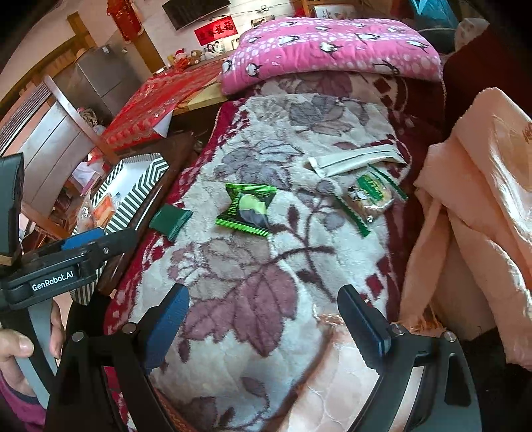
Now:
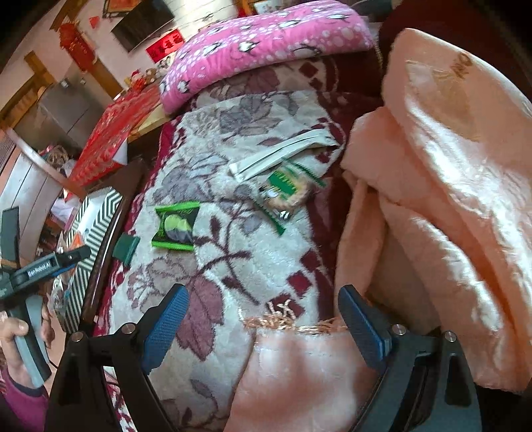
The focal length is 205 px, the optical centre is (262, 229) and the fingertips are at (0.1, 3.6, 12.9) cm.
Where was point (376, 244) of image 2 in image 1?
[441, 258]
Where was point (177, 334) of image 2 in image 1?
[234, 326]
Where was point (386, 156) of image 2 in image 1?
[463, 185]
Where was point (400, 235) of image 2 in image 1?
[470, 253]
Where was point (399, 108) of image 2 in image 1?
[481, 150]
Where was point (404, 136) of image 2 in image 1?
[480, 173]
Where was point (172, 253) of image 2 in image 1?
[238, 235]
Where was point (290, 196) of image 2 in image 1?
[378, 202]
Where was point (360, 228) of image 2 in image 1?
[430, 242]
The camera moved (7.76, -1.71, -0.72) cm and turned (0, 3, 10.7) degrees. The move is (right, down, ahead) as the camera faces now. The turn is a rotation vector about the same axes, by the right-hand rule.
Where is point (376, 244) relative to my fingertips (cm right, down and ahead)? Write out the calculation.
Match in image 1: (441, 258)
Lens distortion: too large to triangulate
Depth by eye ≈ 17.0 cm
Right of the camera ≈ 10.7 cm
Down from the camera ≈ 1.4 cm
From the fingertips = (right, down, depth) - fingertips = (10.7, 1.4, 17.0) - (0.1, 3.6, 12.9) = (10.6, -2.2, 4.1) cm
Would closing now pinch that exact spot? no
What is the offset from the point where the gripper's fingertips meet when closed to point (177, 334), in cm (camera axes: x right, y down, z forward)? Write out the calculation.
Match in image 1: (234, 326)
Lens distortion: too large to triangulate
Depth by eye ≈ 19.5 cm
Right of the camera ≈ -9.6 cm
Down from the camera ≈ 11.8 cm
From the fingertips = (right, down, depth) - fingertips = (-9.6, 11.8, 19.5) - (0.1, 3.6, 12.9) = (-9.7, 8.2, 6.6) cm
Would closing now pinch that exact spot? no
